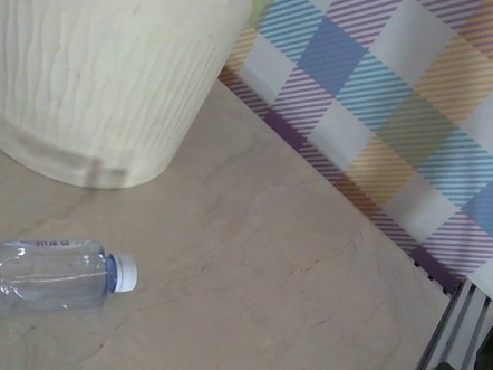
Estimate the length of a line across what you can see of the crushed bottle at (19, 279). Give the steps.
Real span ≈ 5.6 cm
Edges: (17, 241), (21, 313)
Span in the image = sqrt((21 - 17)^2 + (313 - 241)^2) = 72 px
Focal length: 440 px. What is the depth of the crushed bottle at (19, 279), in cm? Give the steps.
Distance from the camera = focal length * real span / span in the image = 440 * 5.6 / 72 = 34.2 cm
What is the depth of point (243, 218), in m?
0.540
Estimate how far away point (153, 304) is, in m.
0.406
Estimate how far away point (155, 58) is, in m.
0.342
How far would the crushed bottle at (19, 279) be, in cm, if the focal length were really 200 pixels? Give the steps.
Distance from the camera = focal length * real span / span in the image = 200 * 5.6 / 72 = 15.6 cm
